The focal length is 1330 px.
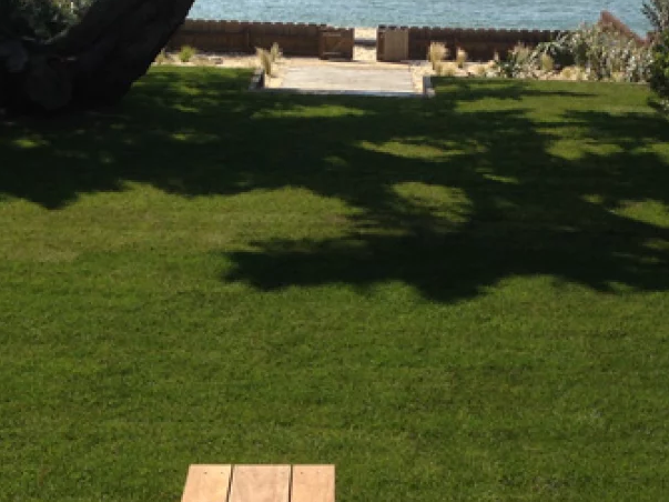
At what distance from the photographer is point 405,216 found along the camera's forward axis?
10.4m

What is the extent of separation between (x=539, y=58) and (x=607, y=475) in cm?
1657

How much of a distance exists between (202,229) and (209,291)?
1.52 m

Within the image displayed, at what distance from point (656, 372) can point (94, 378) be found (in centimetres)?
296

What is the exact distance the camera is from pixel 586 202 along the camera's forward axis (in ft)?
35.7

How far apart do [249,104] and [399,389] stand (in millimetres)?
8940

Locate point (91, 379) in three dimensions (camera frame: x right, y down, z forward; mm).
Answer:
(-1222, 649, 6905)

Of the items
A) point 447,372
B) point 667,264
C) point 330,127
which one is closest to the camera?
point 447,372

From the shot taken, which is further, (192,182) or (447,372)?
(192,182)

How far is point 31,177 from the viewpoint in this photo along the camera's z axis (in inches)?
444

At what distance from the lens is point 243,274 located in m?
8.75

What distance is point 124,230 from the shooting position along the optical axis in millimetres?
9762

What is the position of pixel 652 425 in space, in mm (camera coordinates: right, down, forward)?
(1547, 851, 6380)

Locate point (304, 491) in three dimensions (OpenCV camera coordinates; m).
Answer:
(-0.09, 0.70, 3.93)

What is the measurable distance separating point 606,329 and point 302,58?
15612 mm

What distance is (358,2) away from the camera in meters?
47.6

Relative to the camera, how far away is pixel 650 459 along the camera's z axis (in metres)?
5.98

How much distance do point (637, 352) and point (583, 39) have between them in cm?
1521

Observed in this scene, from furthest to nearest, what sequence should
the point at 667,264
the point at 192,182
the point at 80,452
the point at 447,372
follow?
the point at 192,182 → the point at 667,264 → the point at 447,372 → the point at 80,452

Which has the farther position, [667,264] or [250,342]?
[667,264]

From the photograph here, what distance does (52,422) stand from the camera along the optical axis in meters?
6.33

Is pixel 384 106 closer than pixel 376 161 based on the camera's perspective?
No

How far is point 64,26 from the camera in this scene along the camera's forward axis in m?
17.1
